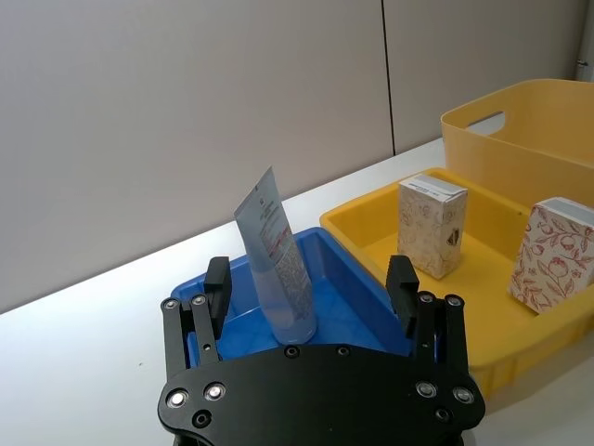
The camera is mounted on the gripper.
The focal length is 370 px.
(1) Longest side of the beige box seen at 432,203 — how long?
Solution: 3.9 inches.
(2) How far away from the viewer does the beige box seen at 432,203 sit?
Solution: 13.6 inches.
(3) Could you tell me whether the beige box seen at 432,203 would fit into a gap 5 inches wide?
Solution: Yep.
